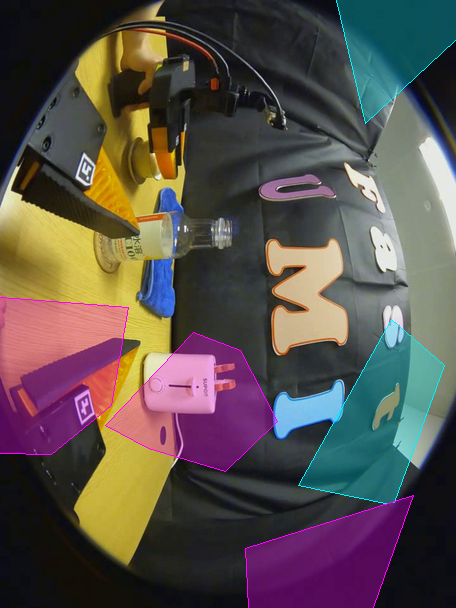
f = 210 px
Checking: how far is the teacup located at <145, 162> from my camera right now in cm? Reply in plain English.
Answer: The distance between the camera and the teacup located at <145, 162> comes out to 24.8 cm.
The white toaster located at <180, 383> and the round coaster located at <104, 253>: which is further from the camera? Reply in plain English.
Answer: Of the white toaster located at <180, 383> and the round coaster located at <104, 253>, the more remote from the camera is the white toaster.
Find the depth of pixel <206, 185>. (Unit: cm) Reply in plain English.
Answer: The z-distance from the camera to pixel <206, 185> is 72.7 cm.
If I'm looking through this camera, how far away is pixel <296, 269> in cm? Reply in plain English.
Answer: Pixel <296, 269> lies at roughly 58.1 cm from the camera.
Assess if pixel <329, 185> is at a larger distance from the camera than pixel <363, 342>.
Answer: Yep.
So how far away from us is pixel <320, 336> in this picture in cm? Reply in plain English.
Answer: The camera sees pixel <320, 336> at a depth of 54.8 cm.
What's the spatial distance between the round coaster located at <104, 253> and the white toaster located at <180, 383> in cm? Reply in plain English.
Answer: Measured in 3D, the distance from the round coaster located at <104, 253> to the white toaster located at <180, 383> is 26.0 cm.
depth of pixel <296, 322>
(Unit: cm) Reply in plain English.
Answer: In this image, the depth of pixel <296, 322> is roughly 55.6 cm.
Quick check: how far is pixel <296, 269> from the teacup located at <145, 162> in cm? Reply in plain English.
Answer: Taking depth into account, pixel <296, 269> and the teacup located at <145, 162> are 53.1 cm apart.
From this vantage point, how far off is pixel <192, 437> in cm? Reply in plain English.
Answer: The distance between the lens and pixel <192, 437> is 53.6 cm.
